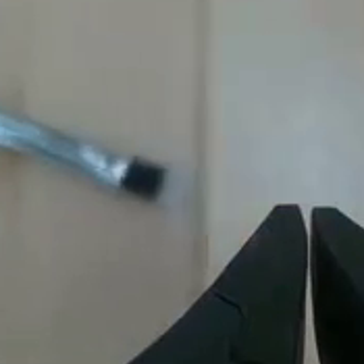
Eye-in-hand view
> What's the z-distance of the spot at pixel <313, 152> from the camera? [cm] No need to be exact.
Looks like 17cm.
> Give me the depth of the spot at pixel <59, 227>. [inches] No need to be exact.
I'd say 6in.
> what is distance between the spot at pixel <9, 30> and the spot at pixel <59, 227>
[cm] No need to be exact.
Around 5cm, point to point.
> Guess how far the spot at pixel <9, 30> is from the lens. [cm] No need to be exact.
That's 16cm.
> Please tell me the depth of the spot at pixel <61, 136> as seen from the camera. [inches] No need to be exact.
Estimated at 6in.
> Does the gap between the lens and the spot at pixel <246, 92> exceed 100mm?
yes
